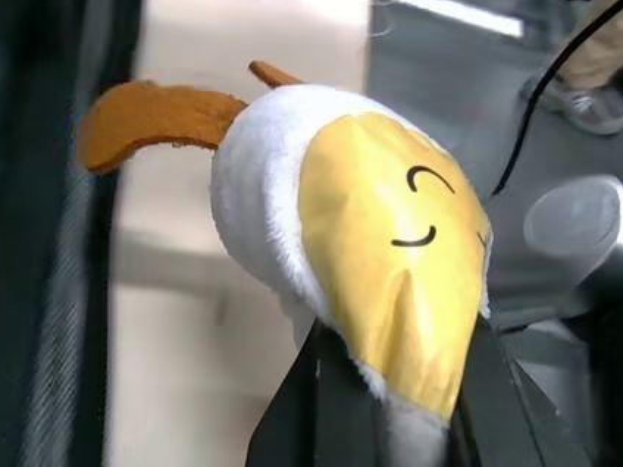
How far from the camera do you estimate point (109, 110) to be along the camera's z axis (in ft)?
0.352

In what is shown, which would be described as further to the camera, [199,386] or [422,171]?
[199,386]

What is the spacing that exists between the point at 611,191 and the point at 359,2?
18.0cm

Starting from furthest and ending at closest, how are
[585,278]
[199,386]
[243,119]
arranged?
[585,278], [199,386], [243,119]

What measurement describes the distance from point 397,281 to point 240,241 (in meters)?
0.028

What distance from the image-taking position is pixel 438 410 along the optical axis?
0.064 metres

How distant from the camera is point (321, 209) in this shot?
0.073 metres

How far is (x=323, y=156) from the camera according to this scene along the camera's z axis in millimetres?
76

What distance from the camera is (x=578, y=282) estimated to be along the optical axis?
0.307 m

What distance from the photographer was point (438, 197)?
0.244ft

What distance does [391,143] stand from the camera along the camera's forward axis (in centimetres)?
7.7

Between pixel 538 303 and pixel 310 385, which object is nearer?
pixel 310 385

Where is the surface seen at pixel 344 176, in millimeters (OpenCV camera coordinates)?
(4, -7, 72)

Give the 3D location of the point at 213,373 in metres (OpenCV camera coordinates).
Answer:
(-0.021, 0.031, 0.126)

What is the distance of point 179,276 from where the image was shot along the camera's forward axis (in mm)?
137

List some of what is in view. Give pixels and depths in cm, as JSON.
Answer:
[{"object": "white plush egg toy", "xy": [359, 234], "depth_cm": 6.8}]

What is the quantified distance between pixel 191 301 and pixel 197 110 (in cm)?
5.1
